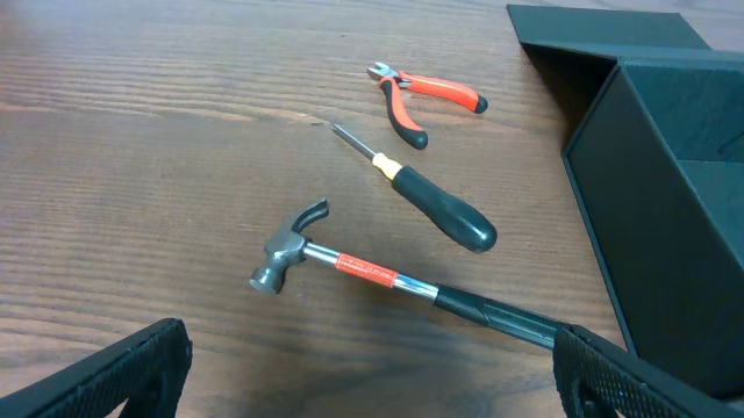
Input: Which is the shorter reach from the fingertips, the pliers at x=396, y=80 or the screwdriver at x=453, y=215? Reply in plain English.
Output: It's the screwdriver.
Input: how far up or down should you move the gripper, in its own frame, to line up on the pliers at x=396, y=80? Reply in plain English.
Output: The up/down move of the end effector in its own frame that lines it up with the pliers at x=396, y=80 is 0.030 m up.
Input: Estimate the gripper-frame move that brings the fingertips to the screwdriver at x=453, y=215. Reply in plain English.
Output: Move 0.049 m right, 0.033 m down and 0.136 m forward.
